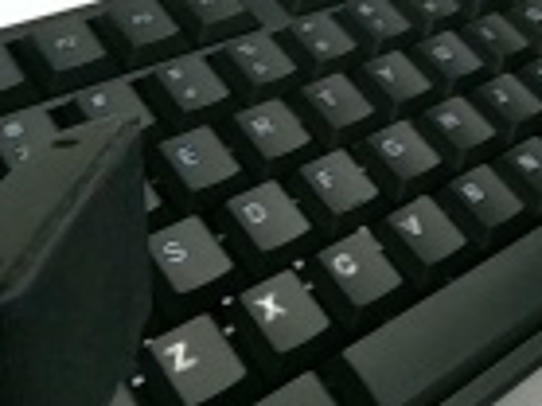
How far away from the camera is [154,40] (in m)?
0.198

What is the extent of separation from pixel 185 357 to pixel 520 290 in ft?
0.236

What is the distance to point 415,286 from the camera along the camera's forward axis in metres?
0.178

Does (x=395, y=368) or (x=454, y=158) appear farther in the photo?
(x=454, y=158)

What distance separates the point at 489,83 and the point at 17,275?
6.32 inches

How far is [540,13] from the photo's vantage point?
23.2 cm

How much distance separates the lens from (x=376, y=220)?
187 millimetres

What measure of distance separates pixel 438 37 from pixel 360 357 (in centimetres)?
9.5

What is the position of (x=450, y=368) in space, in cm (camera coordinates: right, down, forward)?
(3.5, 3.2, 16.4)

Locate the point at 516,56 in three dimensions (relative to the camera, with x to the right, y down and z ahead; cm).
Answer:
(6.7, -3.9, 22.2)

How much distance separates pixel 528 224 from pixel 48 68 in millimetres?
114

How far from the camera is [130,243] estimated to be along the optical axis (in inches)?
4.07

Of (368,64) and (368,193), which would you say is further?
(368,64)

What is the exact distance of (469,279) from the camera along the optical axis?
0.177 m

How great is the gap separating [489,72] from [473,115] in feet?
0.073

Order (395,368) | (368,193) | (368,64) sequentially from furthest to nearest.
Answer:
(368,64) → (368,193) → (395,368)

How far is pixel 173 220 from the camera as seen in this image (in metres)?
0.175

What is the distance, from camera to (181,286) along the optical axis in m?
0.163

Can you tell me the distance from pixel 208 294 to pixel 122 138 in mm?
69

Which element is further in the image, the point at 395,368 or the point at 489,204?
the point at 489,204

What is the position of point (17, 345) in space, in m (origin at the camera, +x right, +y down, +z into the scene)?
(-0.020, 0.011, 0.073)

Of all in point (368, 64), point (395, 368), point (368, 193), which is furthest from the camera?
point (368, 64)

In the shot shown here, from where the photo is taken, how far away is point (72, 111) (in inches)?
7.30
